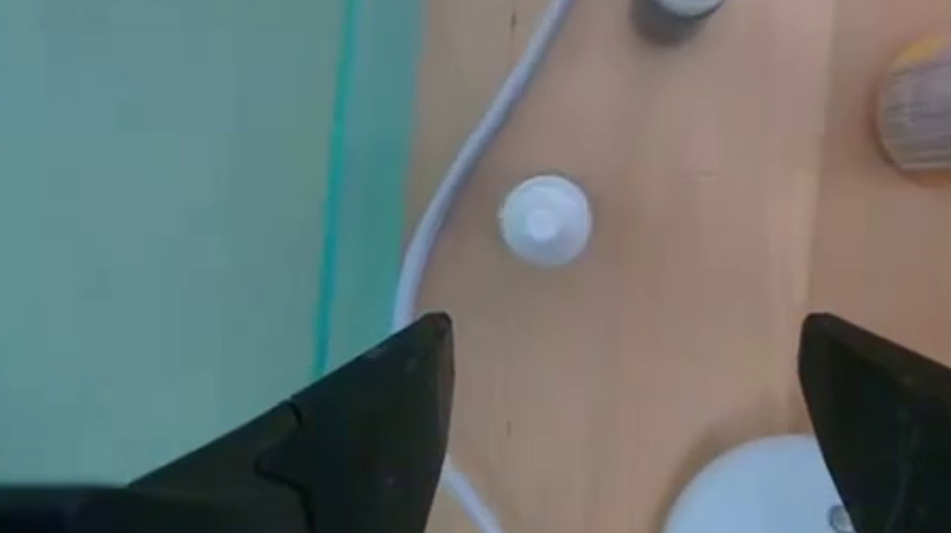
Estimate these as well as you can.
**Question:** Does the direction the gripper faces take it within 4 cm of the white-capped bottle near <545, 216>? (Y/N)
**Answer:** Y

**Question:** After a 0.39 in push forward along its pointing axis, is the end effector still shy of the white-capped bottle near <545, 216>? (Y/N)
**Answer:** Y

